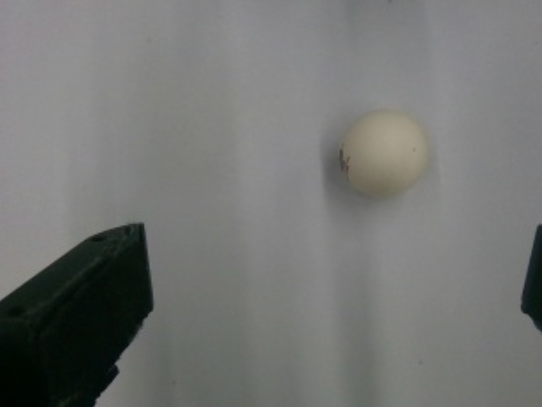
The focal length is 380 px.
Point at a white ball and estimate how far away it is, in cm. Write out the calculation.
Pixel: (384, 154)
Endpoints: (340, 154), (428, 154)
Apparent span = 428 - 340 = 88 px
Actual span ≈ 3.8 cm
Depth = focal length * actual span / apparent span = 380 * 3.8 / 88 = 16.4 cm
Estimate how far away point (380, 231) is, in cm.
19.8
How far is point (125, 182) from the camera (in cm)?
21.7
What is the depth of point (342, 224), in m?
0.20
